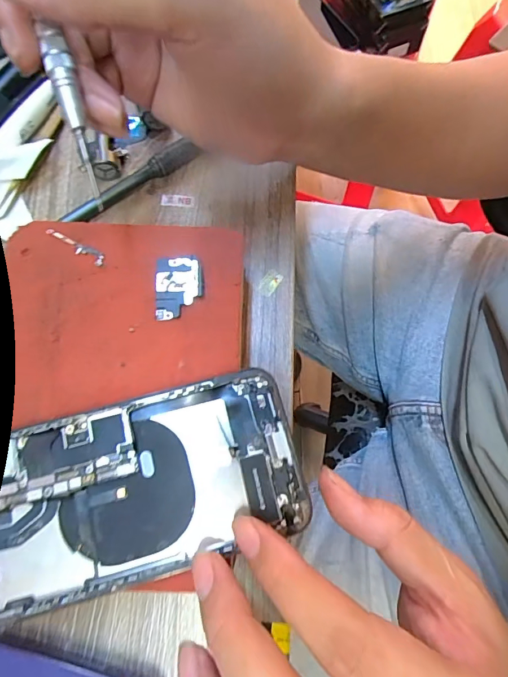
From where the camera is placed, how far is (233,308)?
20.1cm

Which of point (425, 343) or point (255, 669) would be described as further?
point (425, 343)

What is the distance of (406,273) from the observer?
1.401ft

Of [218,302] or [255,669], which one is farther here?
[218,302]

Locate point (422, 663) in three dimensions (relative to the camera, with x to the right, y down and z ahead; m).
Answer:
(0.051, 0.098, 0.129)

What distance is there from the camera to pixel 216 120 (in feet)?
0.643

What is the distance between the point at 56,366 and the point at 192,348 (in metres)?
0.061

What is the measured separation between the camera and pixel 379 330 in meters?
0.431

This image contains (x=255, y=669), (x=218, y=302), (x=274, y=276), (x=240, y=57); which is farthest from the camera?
(x=274, y=276)

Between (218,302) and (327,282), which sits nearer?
(218,302)

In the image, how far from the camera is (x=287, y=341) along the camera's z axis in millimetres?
238

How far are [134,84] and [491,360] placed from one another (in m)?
0.307

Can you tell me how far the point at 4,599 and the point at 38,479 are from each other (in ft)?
0.145

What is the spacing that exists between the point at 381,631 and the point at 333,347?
1.154 feet

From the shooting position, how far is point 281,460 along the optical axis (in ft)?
0.581

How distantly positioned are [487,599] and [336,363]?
0.325 m

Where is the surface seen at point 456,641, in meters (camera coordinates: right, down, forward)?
(0.072, 0.108, 0.153)

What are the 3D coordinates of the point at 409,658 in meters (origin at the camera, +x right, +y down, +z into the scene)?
(0.047, 0.096, 0.128)

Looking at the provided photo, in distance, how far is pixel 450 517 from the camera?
1.134 ft

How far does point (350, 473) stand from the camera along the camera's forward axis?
41.5cm

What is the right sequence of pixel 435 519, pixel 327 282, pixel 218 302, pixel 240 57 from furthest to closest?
pixel 327 282, pixel 435 519, pixel 218 302, pixel 240 57

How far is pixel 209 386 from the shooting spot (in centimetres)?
18.3

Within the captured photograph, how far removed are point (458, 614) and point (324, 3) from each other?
0.919 m
